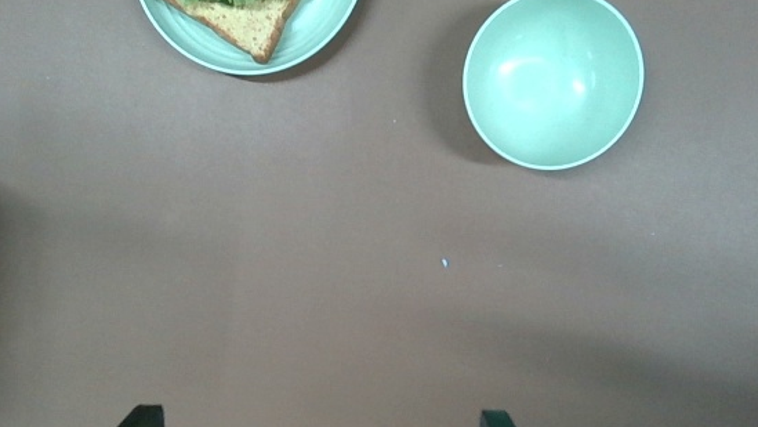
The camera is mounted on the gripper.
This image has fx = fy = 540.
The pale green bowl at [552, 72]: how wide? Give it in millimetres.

135

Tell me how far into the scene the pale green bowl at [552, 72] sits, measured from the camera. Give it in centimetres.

44.4

